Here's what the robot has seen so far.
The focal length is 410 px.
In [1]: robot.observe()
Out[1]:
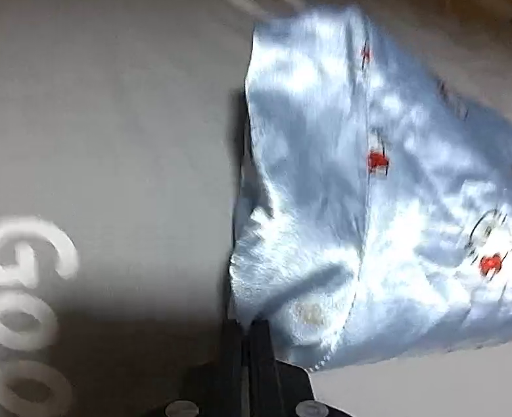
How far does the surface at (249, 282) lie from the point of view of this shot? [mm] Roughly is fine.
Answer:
135 mm
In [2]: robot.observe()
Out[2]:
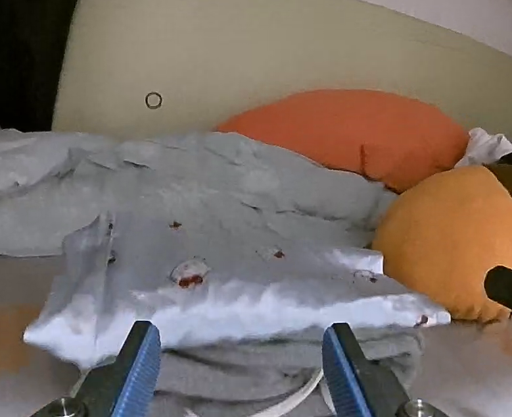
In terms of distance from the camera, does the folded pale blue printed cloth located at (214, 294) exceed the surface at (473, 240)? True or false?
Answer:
False
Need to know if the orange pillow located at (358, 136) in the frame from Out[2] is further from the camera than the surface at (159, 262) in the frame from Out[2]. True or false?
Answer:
True
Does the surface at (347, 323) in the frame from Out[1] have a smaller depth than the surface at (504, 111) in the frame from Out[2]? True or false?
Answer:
True
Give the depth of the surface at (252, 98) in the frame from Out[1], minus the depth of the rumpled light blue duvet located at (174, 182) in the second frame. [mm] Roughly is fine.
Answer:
-465 mm
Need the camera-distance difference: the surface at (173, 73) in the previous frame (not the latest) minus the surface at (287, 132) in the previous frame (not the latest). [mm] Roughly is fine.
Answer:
49 mm
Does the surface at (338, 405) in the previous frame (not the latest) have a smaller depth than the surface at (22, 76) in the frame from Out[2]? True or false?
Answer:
True
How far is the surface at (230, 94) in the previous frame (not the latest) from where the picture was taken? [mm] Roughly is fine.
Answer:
204 mm
